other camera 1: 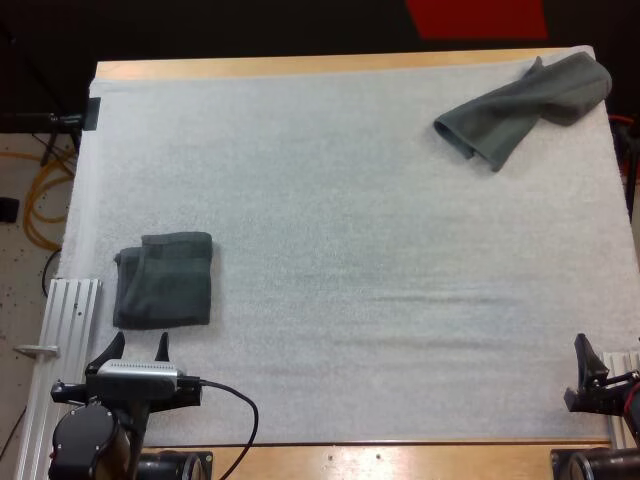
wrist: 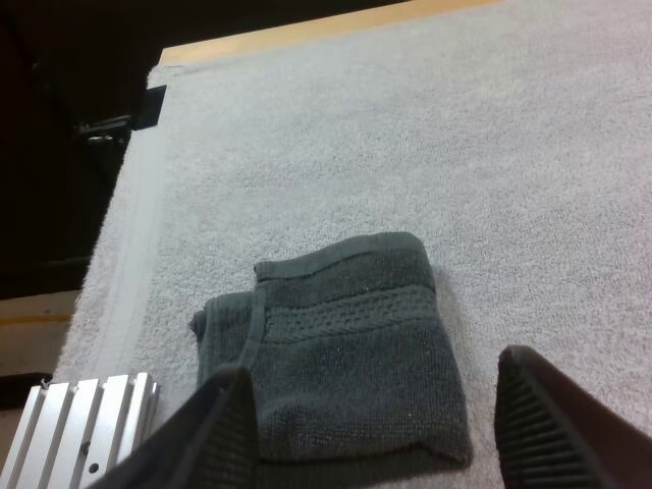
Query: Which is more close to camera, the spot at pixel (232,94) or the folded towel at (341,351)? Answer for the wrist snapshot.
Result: The folded towel at (341,351), it seems.
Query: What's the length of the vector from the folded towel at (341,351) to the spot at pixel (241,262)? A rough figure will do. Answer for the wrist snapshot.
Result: The distance is about 5 in.
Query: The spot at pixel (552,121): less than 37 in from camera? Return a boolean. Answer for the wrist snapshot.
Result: True
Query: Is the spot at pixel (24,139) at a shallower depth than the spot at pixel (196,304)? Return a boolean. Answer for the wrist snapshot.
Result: False
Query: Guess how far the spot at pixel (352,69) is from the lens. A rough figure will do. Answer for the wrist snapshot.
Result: It's 24 in away.
